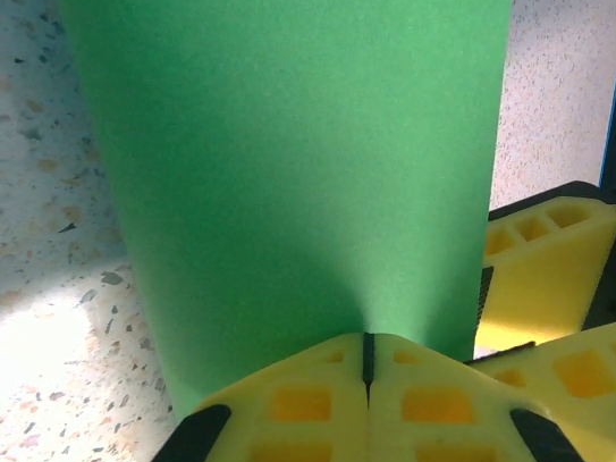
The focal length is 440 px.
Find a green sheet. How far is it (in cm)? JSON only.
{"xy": [290, 83], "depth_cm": 7.6}
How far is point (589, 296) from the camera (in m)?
0.131
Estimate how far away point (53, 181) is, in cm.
8.9
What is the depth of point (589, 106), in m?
0.447
